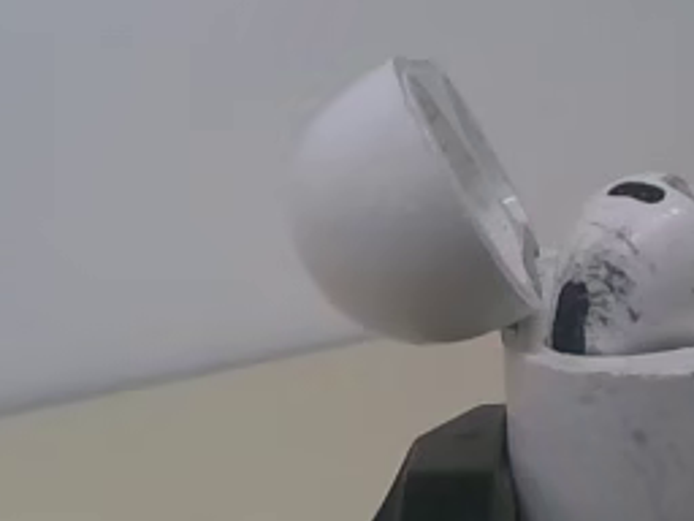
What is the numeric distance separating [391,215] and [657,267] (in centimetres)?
1.9

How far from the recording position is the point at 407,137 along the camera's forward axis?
0.072 metres

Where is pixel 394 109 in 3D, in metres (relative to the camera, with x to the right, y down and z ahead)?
(0.003, -0.010, 0.073)

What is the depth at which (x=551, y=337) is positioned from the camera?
7.5 cm

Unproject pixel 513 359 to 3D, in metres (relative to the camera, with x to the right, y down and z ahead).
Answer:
(0.012, 0.007, 0.078)

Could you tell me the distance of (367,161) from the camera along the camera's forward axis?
73 millimetres

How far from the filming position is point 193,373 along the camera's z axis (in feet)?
2.185

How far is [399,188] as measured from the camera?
0.236 ft

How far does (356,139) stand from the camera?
0.241ft

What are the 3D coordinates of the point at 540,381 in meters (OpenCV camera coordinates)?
(0.014, 0.008, 0.074)

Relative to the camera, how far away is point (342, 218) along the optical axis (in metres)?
0.073

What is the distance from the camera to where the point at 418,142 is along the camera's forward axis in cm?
7.2

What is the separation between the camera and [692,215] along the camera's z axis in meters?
0.075
